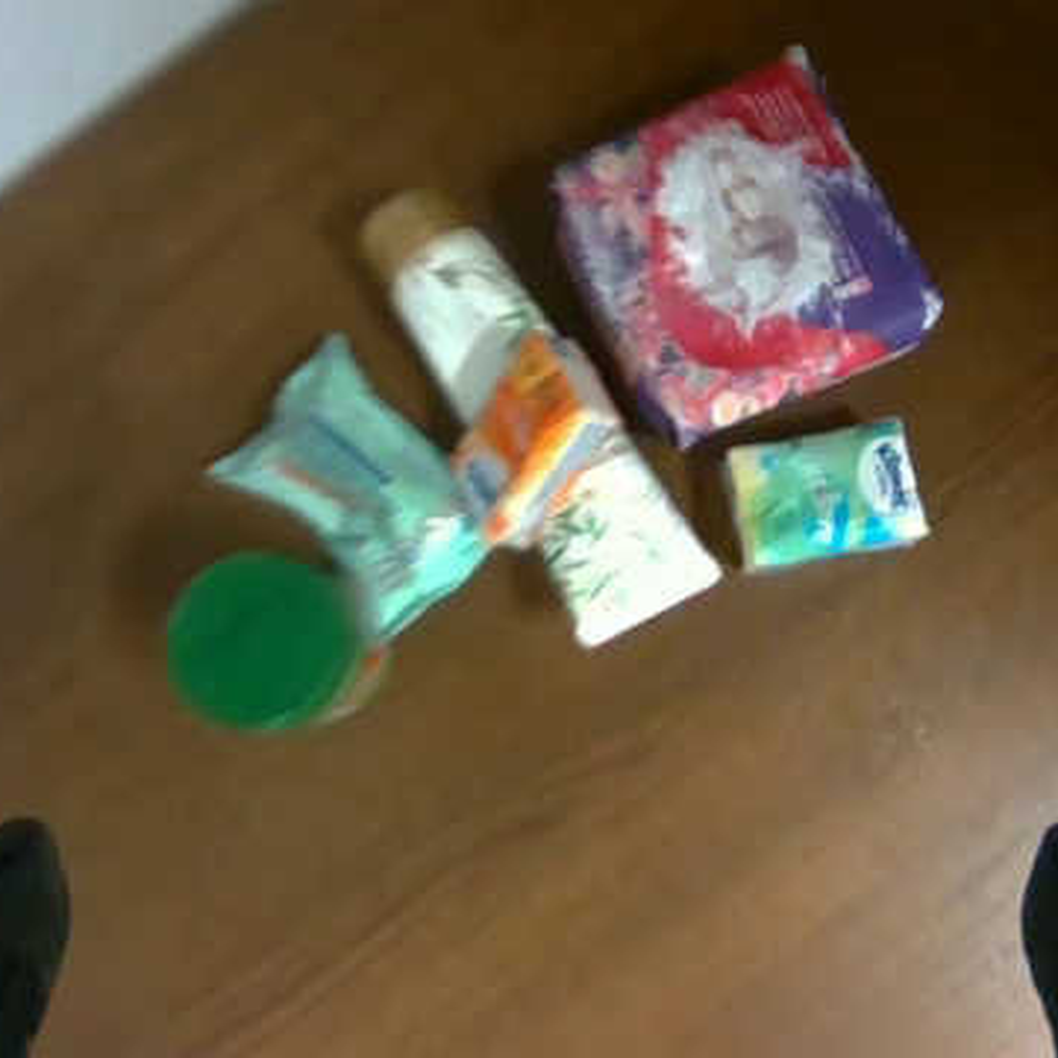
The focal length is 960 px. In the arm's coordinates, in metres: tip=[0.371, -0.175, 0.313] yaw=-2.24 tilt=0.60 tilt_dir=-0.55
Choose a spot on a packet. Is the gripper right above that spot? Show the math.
Packet: at (339, 459)
Where the gripper would land: (603, 730)
Offset right in the image ≈ -0.113 m
Offset up in the image ≈ 0.116 m
Image right, in the arm's axes = (cos(yaw), sin(yaw)) = (cos(-2.24), sin(-2.24)) = (-0.620, -0.784)
Image up, in the arm's axes = (-sin(yaw), cos(yaw)) = (0.784, -0.620)
Move = offset right * image right + offset up * image up = -0.113 * (-0.620, -0.784) + 0.116 * (0.784, -0.620) = (0.161, 0.017) m
New position = tip + move = (0.371, -0.175) + (0.161, 0.017) = (0.532, -0.158) m
Distance to move = sqrt(0.161^2 + 0.017^2) = 0.162 m
Lined up (within 0.02 m)? 0.162 >= 0.02, so no
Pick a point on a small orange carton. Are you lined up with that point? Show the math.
Small orange carton: at (548, 421)
Where the gripper would land: (603, 730)
Offset right in the image ≈ -0.018 m
Offset up in the image ≈ 0.118 m
Image right, in the arm's axes = (cos(yaw), sin(yaw)) = (cos(-2.24), sin(-2.24)) = (-0.620, -0.784)
Image up, in the arm's axes = (-sin(yaw), cos(yaw)) = (0.784, -0.620)
Move = offset right * image right + offset up * image up = -0.018 * (-0.620, -0.784) + 0.118 * (0.784, -0.620) = (0.104, -0.059) m
New position = tip + move = (0.371, -0.175) + (0.104, -0.059) = (0.475, -0.234) m
Distance to move = sqrt(0.104^2 + (-0.059)^2) = 0.120 m
Lined up (within 0.02 m)? 0.120 >= 0.02, so no
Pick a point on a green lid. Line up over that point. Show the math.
Green lid: at (265, 645)
Where the gripper would land: (603, 730)
Offset right in the image ≈ -0.124 m
Offset up in the image ≈ 0.034 m
Image right, in the arm's axes = (cos(yaw), sin(yaw)) = (cos(-2.24), sin(-2.24)) = (-0.620, -0.784)
Image up, in the arm's axes = (-sin(yaw), cos(yaw)) = (0.784, -0.620)
Move = offset right * image right + offset up * image up = -0.124 * (-0.620, -0.784) + 0.034 * (0.784, -0.620) = (0.104, 0.076) m
New position = tip + move = (0.371, -0.175) + (0.104, 0.076) = (0.475, -0.099) m
Distance to move = sqrt(0.104^2 + 0.076^2) = 0.129 m
Lined up to begin with (within 0.02 m)? 0.129 >= 0.02, so no
